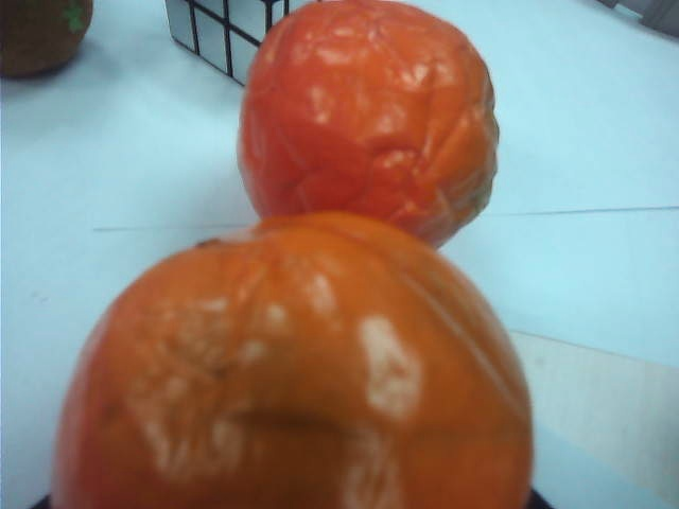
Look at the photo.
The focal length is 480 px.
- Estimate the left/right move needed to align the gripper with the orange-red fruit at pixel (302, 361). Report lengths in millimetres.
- right 3 mm
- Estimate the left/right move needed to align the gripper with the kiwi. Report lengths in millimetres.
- left 100 mm
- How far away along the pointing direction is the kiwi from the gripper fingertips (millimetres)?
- 121 mm
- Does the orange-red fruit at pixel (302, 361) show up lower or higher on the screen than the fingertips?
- higher
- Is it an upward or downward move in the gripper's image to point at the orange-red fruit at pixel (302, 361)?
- up
